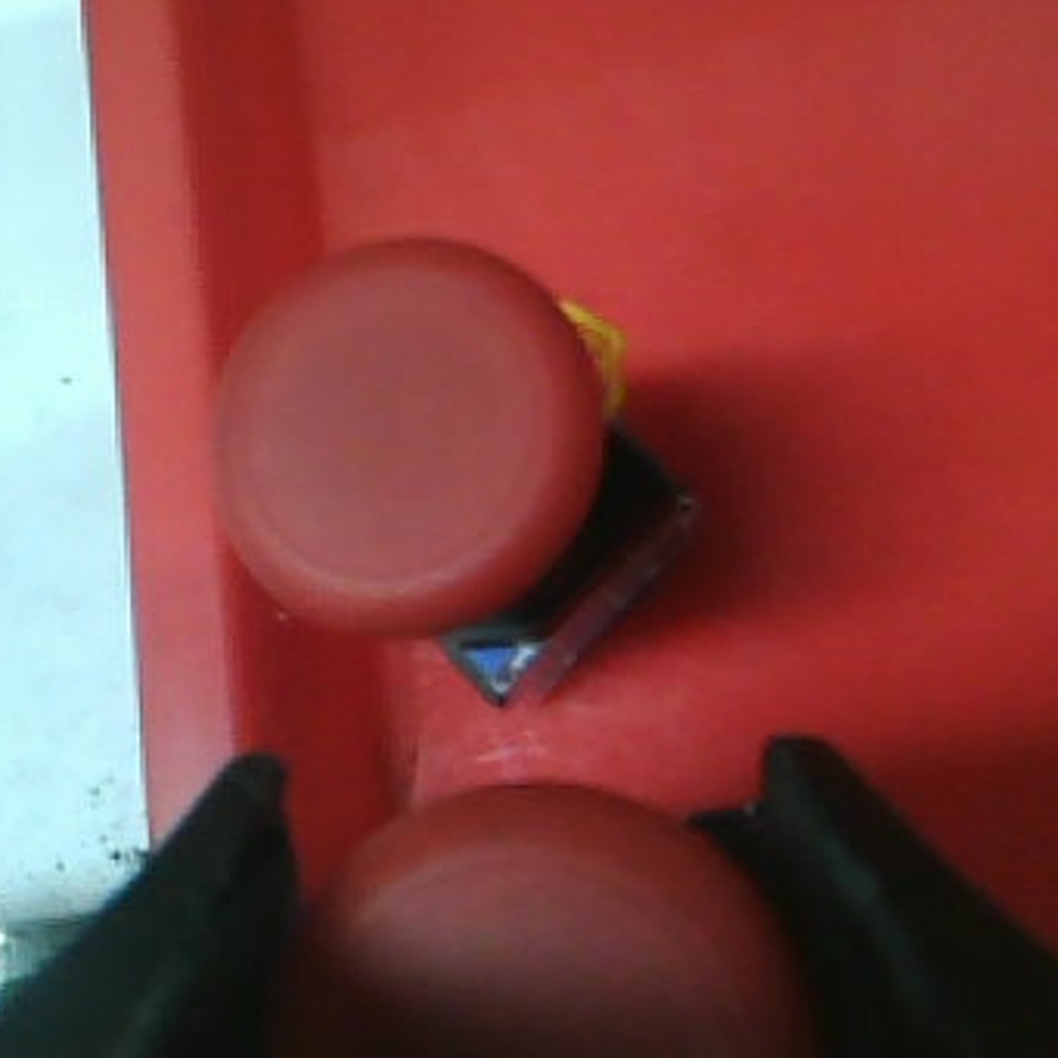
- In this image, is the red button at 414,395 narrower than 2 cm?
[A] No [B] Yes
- A
